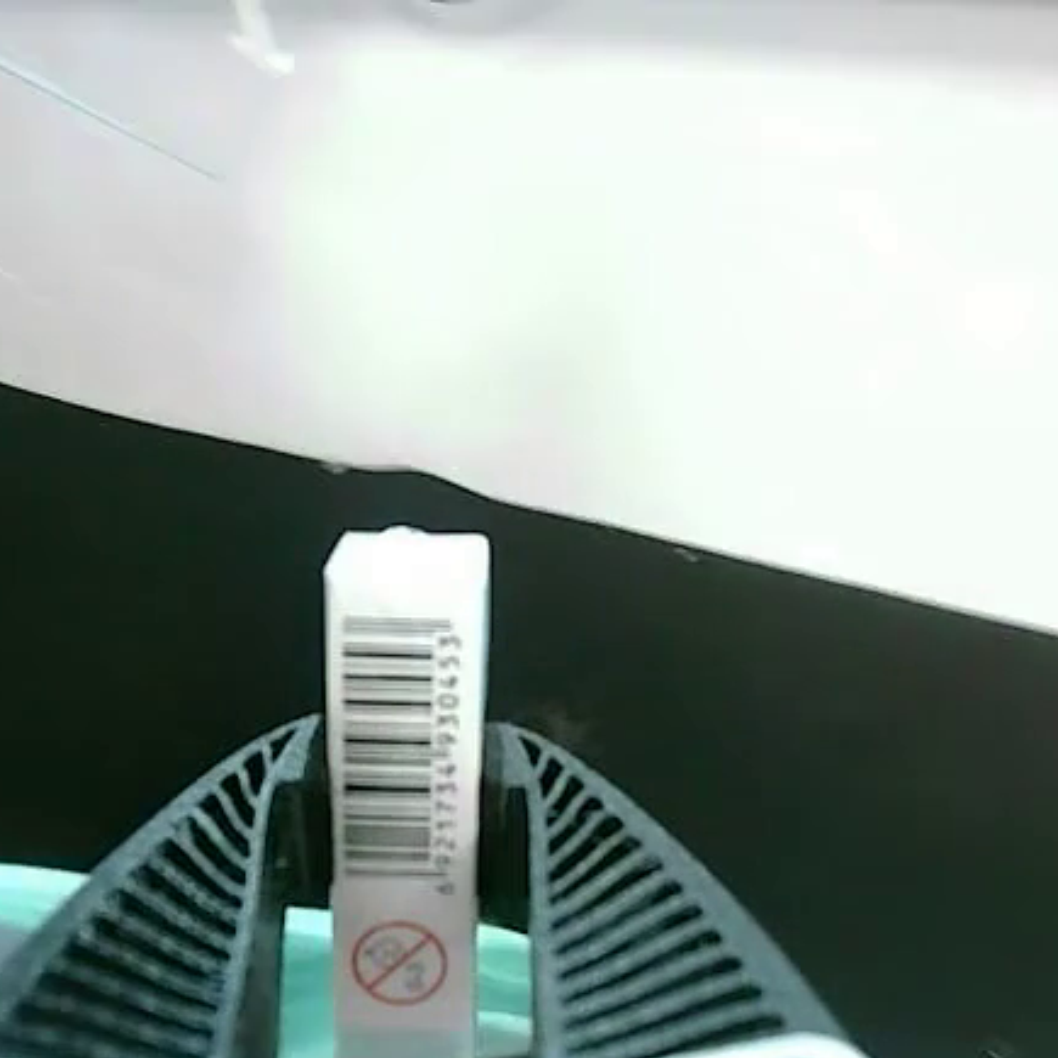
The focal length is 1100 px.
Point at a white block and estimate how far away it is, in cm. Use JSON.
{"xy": [407, 643], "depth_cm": 12.0}
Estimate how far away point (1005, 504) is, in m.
0.431
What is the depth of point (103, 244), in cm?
56.3
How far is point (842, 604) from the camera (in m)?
0.467
